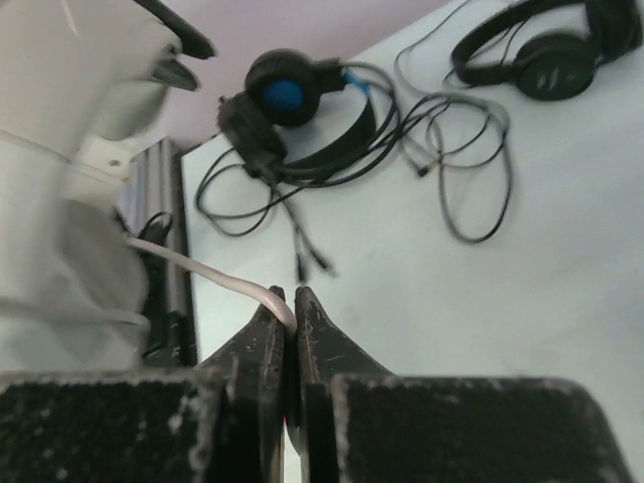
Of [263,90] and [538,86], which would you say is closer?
[538,86]

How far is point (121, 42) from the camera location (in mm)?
136

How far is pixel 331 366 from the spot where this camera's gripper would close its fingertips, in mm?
71

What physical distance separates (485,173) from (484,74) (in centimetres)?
11.1

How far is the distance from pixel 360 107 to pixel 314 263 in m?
0.23

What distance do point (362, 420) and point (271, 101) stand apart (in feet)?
1.89

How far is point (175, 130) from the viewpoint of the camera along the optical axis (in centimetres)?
73.0

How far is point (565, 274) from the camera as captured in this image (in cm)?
35.0

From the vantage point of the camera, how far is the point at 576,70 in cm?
41.1

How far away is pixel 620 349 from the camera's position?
30.7 centimetres

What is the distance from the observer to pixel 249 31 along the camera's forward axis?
25.49 inches

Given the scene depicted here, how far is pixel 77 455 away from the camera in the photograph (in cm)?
3.0

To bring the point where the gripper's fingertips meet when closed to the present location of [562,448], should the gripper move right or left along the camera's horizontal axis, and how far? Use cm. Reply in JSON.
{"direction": "right", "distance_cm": 2.8}

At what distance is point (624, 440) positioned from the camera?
28.0 cm

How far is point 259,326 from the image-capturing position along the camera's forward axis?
0.338ft

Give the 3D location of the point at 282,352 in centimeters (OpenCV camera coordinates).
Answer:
(-0.8, 2.3, 8.8)

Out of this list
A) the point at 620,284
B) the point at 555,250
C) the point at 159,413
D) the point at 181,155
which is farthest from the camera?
the point at 181,155

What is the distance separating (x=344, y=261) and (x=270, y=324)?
339 millimetres

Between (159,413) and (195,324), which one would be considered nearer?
(159,413)

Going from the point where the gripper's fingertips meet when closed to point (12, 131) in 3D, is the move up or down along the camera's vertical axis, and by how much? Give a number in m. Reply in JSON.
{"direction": "up", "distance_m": 0.049}

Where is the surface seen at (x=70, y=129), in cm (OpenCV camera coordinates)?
(-7.5, -3.3, 12.4)

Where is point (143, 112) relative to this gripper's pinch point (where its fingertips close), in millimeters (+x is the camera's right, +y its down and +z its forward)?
(-90, -91, 89)

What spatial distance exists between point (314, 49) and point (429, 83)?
0.24 metres

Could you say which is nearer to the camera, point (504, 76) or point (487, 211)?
point (487, 211)

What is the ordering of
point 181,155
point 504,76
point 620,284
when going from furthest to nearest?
point 181,155 → point 504,76 → point 620,284

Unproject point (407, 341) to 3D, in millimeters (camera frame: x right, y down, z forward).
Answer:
(70, 84, 368)

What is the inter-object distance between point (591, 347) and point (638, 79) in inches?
10.72
